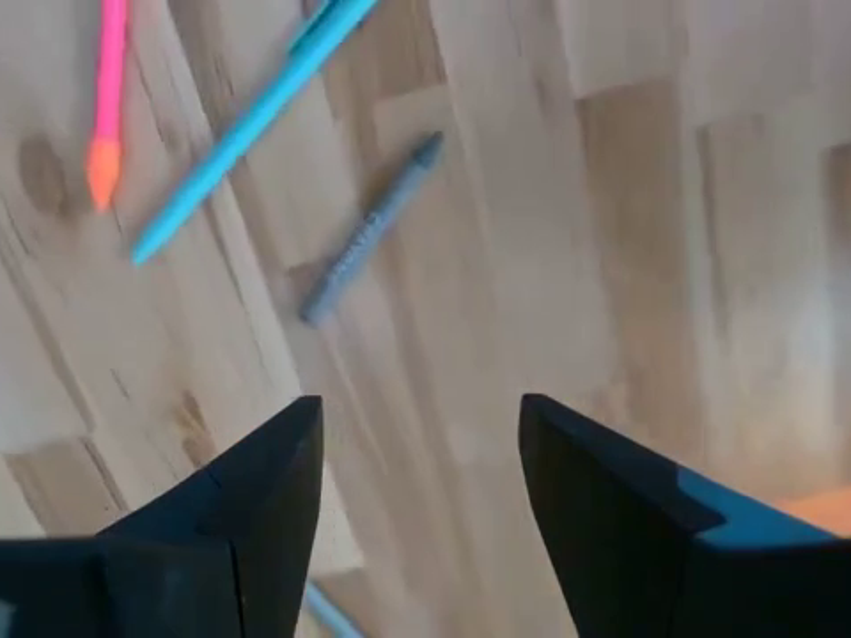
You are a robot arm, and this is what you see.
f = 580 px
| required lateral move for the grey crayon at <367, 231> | left |
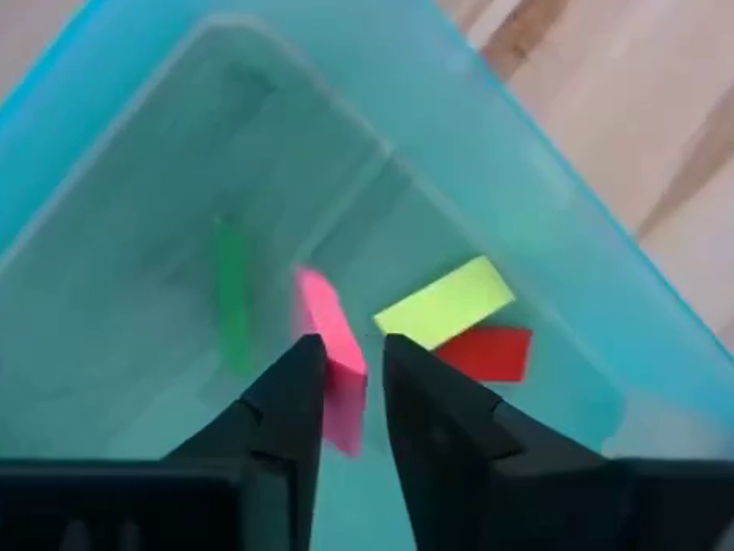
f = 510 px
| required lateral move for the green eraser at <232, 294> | left |
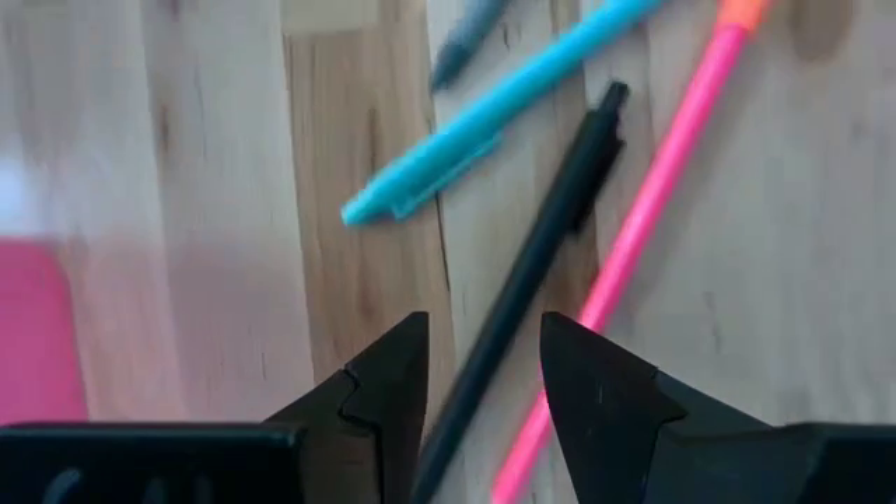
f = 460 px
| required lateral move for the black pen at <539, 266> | right |
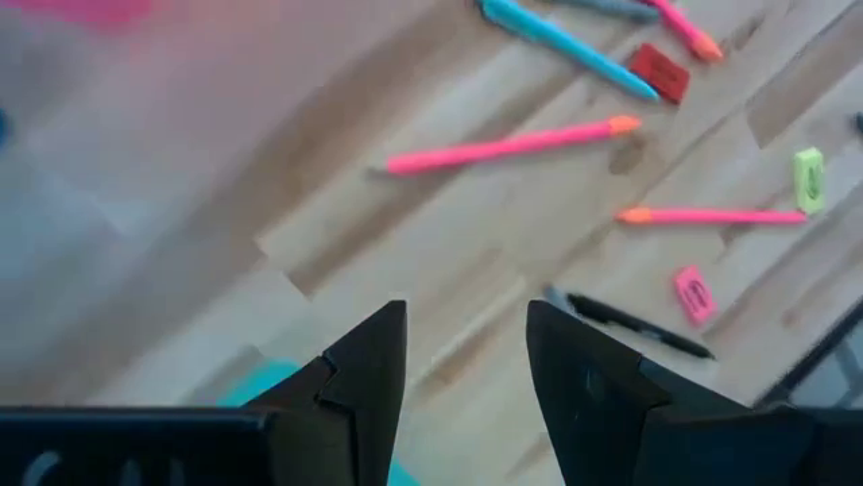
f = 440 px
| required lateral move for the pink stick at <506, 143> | right |
